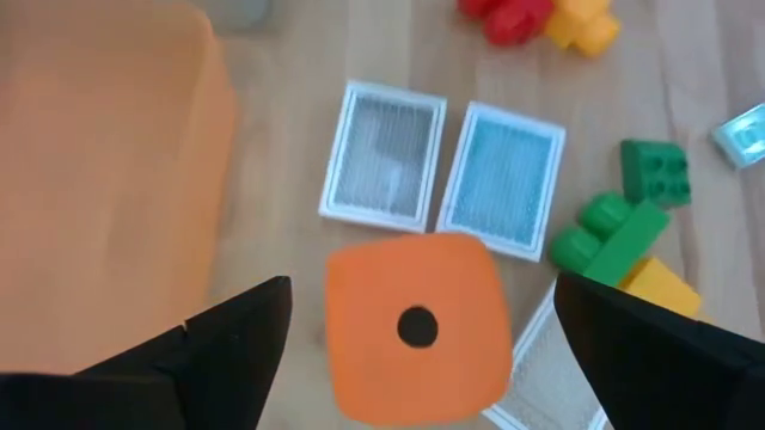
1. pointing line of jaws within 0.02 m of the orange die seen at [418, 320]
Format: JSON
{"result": false}
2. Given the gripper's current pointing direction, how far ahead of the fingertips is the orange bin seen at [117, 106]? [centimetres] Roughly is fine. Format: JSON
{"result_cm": 17}
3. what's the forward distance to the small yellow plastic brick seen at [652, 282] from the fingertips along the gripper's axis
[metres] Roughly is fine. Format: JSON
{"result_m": 0.10}
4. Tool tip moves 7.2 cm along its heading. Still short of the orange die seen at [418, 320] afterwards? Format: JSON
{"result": false}
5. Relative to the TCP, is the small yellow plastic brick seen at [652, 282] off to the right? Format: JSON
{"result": true}
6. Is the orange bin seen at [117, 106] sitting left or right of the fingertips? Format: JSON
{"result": "left"}
